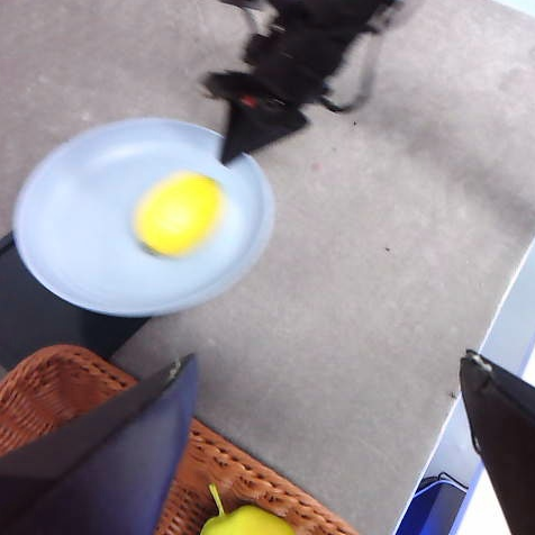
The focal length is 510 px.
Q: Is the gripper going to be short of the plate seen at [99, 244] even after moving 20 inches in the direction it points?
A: No.
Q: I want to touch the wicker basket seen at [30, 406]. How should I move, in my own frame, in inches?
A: 8.9 inches to the left, then 6.4 inches down, then 8.2 inches forward.
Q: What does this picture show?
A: A robot gripper's view of a grey surface with a yellow object on a pale plate, a woven basket holding a yellow-green item with a stem, and another dark robotic arm at the top.
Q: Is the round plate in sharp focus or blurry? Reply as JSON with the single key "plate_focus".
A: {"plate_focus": "blurry"}
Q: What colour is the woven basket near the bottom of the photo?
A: Orange-brown
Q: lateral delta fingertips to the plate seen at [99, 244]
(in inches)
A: 8.9 inches to the left.
